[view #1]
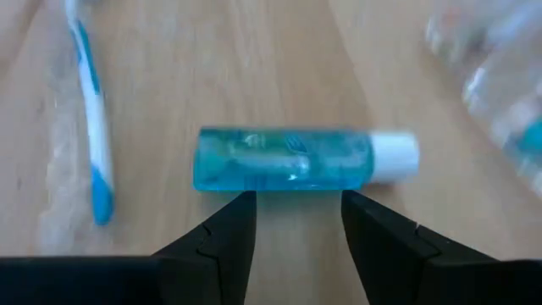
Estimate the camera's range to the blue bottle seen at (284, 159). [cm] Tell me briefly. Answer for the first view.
Its depth is about 10.4 cm.
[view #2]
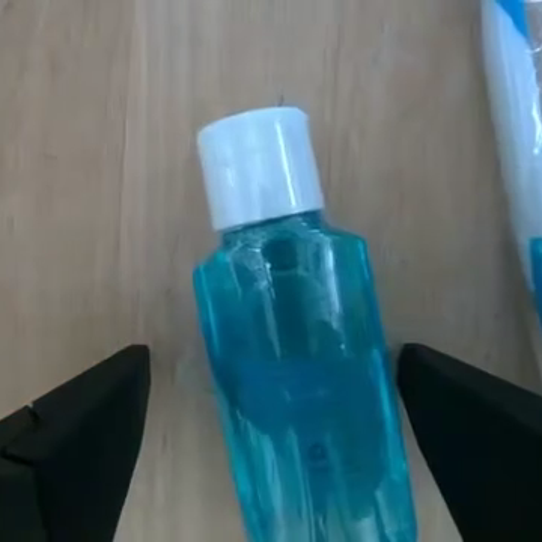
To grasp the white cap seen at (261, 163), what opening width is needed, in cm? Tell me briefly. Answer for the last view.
I'd say 2.2 cm.
